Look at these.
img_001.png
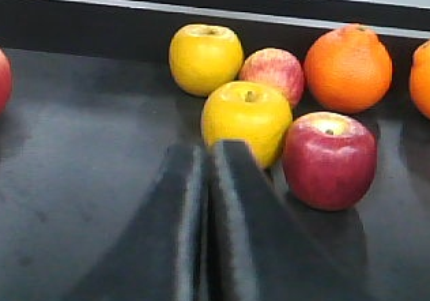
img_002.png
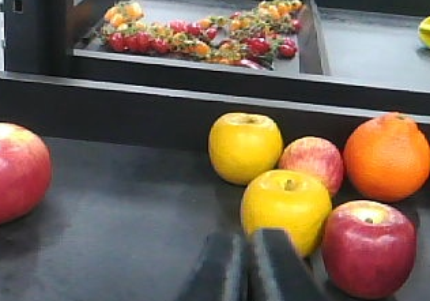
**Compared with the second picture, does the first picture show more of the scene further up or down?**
Down.

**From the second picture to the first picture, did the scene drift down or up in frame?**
Up.

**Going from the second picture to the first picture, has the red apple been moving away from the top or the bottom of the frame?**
The bottom.

